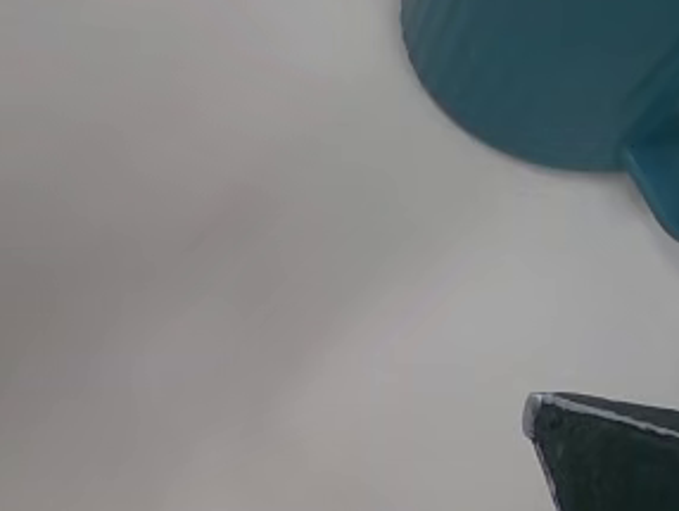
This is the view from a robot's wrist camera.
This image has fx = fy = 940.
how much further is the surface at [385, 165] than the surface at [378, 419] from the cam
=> 3.1 cm.
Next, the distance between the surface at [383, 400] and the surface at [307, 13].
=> 9.6 cm.
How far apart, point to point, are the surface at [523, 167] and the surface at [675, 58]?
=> 4.1 cm.
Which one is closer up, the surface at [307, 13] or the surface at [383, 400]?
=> The surface at [383, 400].
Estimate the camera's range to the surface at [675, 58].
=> 19.5 cm.
